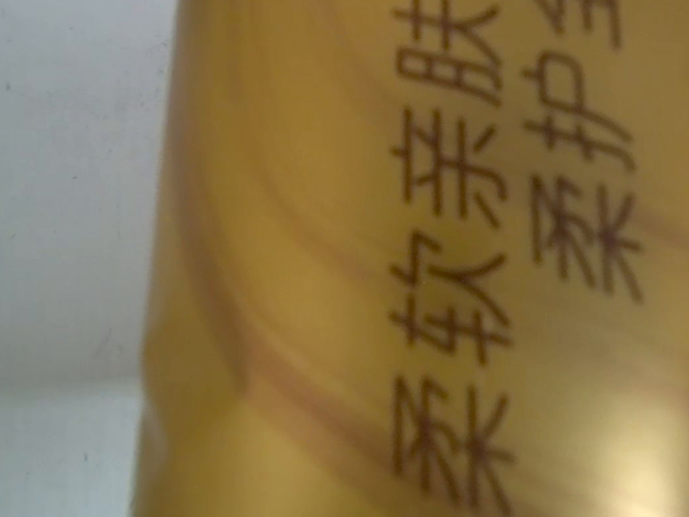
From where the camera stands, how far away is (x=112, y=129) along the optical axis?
0.633 ft

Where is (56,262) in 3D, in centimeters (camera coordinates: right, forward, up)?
(-10.4, 19.4, 0.0)

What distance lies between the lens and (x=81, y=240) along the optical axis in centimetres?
19.3

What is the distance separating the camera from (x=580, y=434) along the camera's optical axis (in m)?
0.196

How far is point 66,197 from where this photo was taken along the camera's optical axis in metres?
0.194

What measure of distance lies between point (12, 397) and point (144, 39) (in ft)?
0.438

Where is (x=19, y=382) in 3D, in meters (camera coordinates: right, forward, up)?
(-0.113, 0.195, -0.040)

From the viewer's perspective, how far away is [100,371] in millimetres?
193

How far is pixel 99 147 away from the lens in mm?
193

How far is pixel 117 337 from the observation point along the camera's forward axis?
19.2 centimetres

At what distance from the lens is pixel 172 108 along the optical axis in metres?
0.185

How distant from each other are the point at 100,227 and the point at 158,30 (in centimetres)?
7.6

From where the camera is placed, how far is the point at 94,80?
19.4cm

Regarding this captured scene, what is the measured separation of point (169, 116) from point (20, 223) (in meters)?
0.065

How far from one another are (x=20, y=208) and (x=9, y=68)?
0.051 m

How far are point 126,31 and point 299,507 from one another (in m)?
0.178

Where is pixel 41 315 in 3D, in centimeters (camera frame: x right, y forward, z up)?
(-10.8, 19.4, -1.8)
